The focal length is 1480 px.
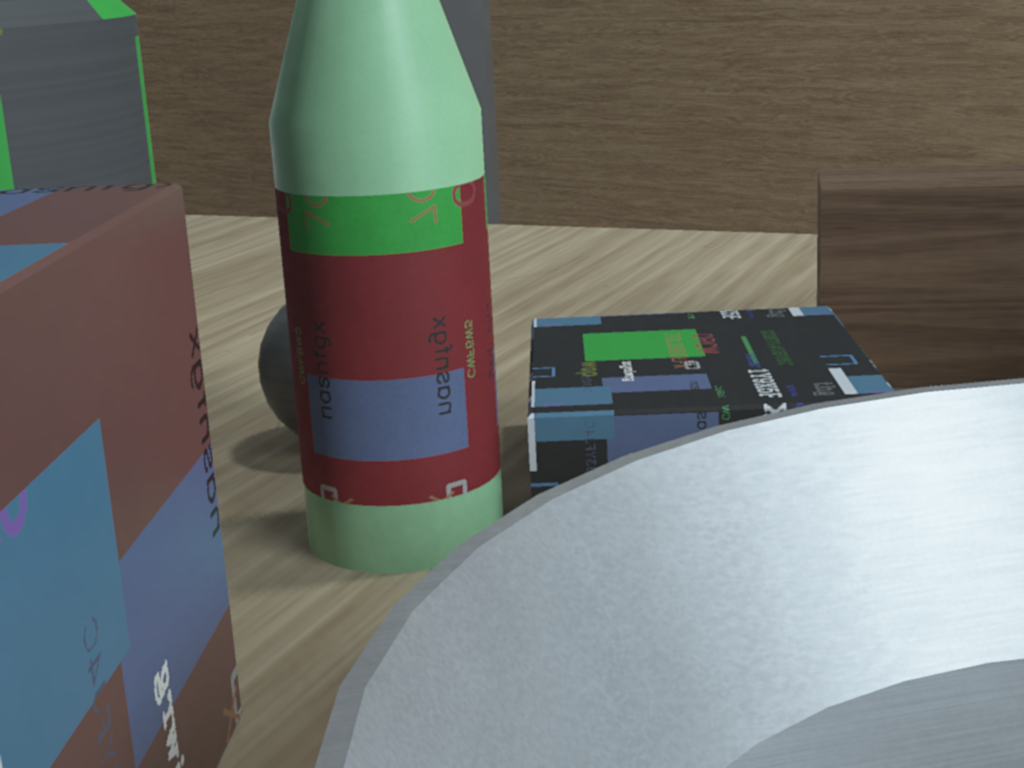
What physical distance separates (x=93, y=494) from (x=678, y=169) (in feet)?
12.576

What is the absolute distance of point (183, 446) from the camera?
223 millimetres

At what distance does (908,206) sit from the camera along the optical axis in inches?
15.69

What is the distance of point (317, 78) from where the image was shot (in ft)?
0.932

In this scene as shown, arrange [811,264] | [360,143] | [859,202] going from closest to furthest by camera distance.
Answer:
[360,143] → [859,202] → [811,264]

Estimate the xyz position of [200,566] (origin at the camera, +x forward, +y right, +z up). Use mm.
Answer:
(230, -49, -29)

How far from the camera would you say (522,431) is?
39.4cm

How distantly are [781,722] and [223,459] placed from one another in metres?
0.195

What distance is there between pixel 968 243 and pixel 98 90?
242mm

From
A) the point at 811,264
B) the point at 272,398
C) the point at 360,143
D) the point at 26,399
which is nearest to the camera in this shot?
the point at 26,399

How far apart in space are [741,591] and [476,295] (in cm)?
9.4

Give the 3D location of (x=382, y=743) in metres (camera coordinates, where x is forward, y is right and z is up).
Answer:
(0.162, -0.014, -0.039)

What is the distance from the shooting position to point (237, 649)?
278 mm

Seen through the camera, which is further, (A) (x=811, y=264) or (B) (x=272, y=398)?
(A) (x=811, y=264)

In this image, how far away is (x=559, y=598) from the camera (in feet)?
0.694

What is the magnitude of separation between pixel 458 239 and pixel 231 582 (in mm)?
86

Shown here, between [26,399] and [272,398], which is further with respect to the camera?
[272,398]

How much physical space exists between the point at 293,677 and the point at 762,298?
0.300m

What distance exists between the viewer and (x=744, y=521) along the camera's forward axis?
0.792 feet

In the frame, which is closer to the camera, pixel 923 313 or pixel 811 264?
pixel 923 313

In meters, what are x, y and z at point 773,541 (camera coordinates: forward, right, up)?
(0.243, 0.043, -0.026)

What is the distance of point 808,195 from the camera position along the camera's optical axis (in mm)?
3722

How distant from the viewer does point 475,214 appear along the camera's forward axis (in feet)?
0.981
